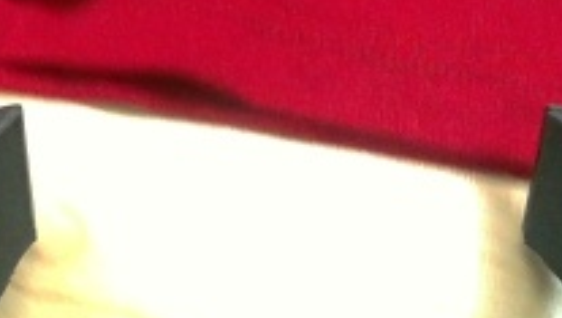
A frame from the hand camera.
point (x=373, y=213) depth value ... 11.2 cm
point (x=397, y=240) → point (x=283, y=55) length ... 4.2 cm
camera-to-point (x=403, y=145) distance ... 11.5 cm
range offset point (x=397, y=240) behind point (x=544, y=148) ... 2.3 cm
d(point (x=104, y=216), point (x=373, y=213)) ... 4.9 cm
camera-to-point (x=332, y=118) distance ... 11.6 cm
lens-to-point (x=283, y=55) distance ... 12.0 cm
